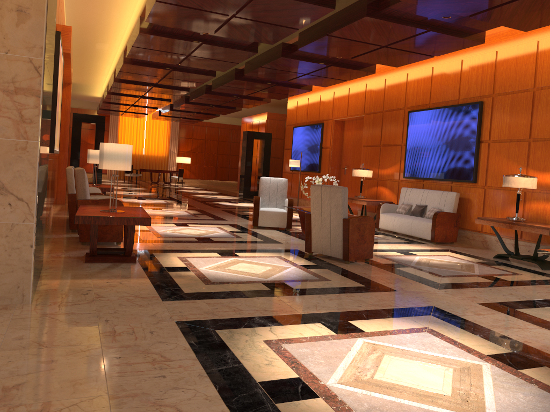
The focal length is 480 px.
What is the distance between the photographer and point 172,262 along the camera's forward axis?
17.4 feet

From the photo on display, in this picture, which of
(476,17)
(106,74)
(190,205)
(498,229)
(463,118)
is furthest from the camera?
(106,74)

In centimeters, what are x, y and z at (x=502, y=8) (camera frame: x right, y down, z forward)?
(280, -219, 585)

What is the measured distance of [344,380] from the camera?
2.56 m

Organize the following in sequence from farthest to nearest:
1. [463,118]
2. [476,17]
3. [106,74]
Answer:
1. [106,74]
2. [463,118]
3. [476,17]

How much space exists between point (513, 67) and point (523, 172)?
1.78 m

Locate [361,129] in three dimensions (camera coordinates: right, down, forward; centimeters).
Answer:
(230, -153, 1269)

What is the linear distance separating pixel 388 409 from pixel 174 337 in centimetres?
140

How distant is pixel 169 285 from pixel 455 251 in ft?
16.9

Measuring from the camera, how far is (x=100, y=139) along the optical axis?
15544 millimetres

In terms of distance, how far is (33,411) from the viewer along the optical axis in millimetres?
2040

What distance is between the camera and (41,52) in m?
3.43

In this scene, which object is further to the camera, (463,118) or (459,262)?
(463,118)

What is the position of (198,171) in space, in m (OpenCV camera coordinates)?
(-4.60, -0.91, 28.62)

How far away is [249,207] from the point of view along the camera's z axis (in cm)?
1348

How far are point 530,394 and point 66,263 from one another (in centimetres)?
425

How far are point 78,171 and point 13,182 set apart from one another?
2.61m

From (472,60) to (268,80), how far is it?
5040mm

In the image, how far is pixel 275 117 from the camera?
1999 cm

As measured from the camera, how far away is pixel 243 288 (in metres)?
4.36

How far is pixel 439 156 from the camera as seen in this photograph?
933 centimetres

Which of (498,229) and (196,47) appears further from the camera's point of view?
(196,47)

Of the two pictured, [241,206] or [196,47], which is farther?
[241,206]
